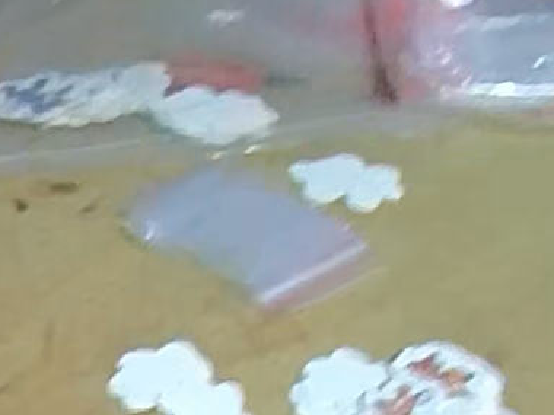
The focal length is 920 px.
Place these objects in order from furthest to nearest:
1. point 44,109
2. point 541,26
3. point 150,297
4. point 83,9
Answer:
1. point 83,9
2. point 541,26
3. point 44,109
4. point 150,297

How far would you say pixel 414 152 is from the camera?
553 millimetres

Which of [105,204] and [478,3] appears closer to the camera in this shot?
[105,204]

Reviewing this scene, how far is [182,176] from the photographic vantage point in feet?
1.714

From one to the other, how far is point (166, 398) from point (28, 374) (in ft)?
0.208

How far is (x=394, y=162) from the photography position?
1.780ft

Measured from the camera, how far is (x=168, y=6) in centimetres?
70.2

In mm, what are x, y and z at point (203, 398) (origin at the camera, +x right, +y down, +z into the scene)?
(-31, 80, 379)

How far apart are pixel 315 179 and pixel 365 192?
3.0 centimetres

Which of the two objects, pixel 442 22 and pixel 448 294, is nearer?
pixel 448 294

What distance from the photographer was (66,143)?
1.788 feet

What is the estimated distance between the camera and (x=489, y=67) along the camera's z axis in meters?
0.594

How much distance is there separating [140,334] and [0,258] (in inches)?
3.72

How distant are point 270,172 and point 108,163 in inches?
3.70

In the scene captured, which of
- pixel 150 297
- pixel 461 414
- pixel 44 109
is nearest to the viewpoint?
pixel 461 414

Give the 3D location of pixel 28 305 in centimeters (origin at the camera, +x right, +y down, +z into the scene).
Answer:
(-11.7, 4.6, 42.8)

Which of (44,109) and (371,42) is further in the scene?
(371,42)

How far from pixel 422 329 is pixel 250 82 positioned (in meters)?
0.256

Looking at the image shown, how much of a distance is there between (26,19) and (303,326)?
0.436m

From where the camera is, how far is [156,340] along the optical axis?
0.410 meters

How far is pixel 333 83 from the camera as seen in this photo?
24.56 inches

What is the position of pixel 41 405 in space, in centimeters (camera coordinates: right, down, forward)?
(-9.8, 8.2, 37.6)

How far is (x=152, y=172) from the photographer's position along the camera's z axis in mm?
523
